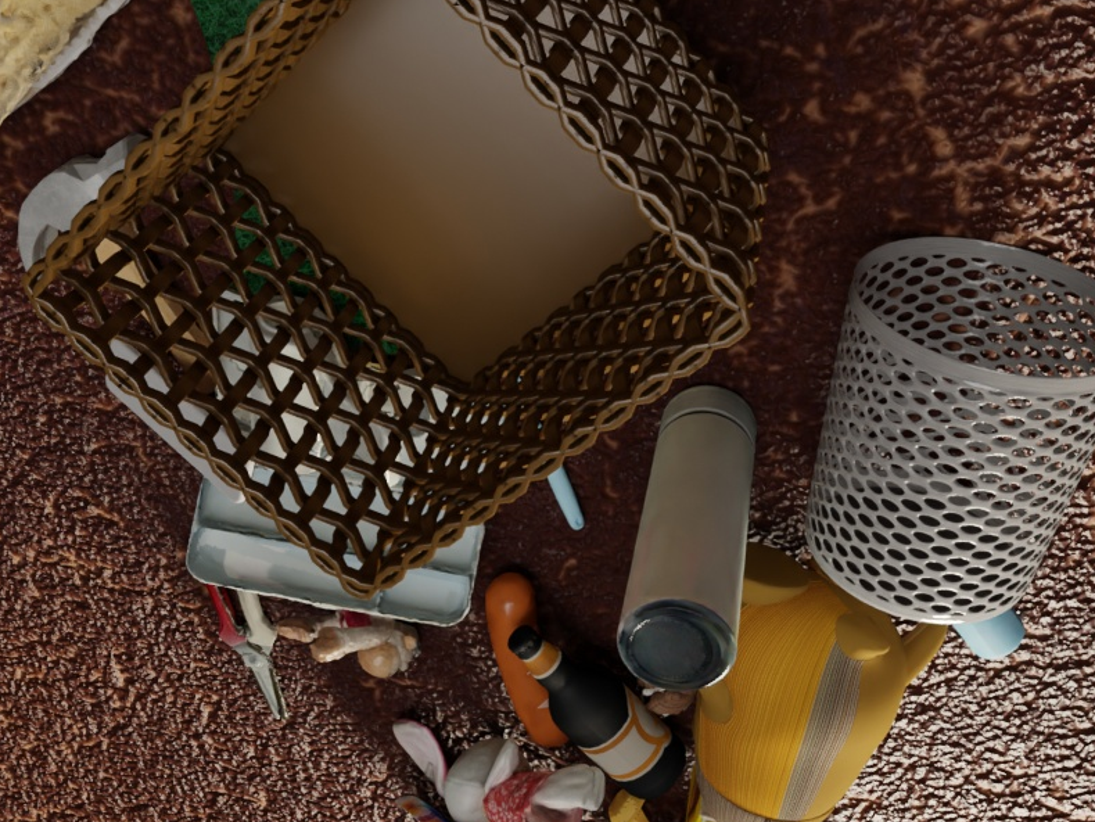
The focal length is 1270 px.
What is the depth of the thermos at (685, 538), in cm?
77.5
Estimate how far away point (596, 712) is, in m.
0.939
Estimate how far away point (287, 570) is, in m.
0.869
